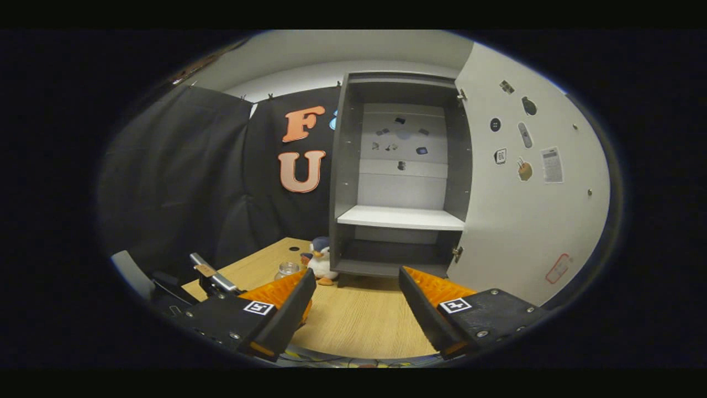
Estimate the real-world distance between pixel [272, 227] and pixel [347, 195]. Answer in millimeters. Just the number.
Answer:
709
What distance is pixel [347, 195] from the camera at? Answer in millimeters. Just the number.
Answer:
608
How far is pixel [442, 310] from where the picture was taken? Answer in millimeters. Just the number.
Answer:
68
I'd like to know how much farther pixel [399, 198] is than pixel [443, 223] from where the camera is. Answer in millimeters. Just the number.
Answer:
298
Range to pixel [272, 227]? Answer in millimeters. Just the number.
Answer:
1050
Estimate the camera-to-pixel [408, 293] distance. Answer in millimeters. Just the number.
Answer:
115
